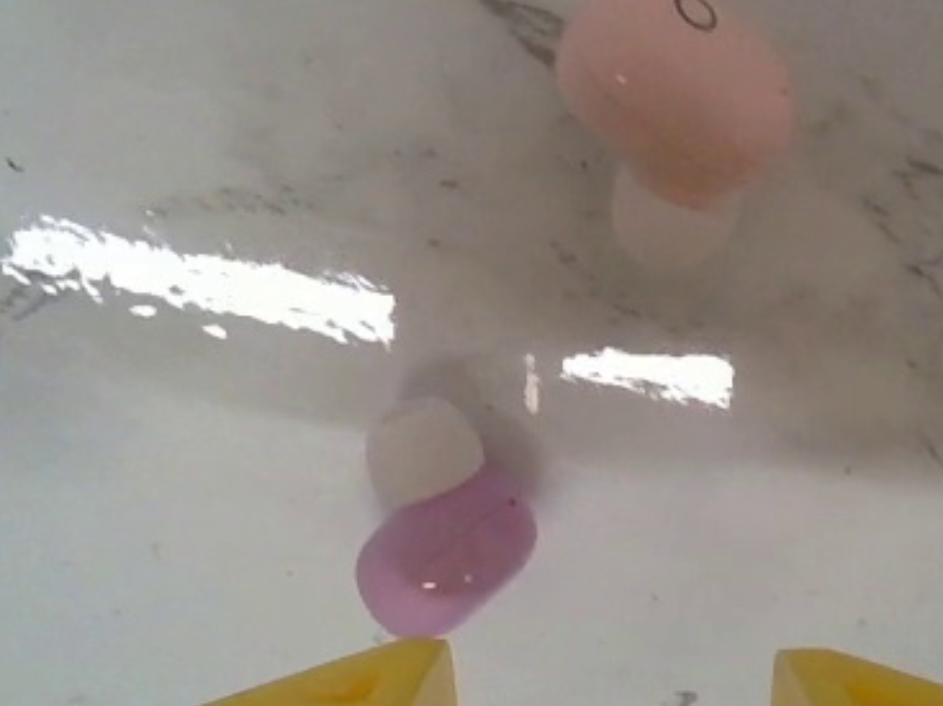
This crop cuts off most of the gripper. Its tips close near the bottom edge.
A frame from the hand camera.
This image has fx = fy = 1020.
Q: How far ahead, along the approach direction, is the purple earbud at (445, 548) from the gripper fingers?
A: I'd say 2.1 cm.
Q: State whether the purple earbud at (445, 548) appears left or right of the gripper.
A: Going by the photo, left.
